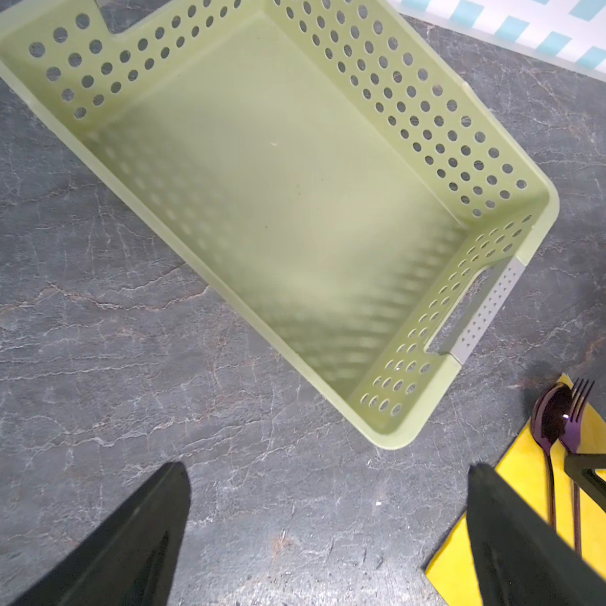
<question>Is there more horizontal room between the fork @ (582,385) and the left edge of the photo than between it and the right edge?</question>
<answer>yes</answer>
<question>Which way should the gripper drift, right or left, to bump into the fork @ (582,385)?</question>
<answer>right</answer>
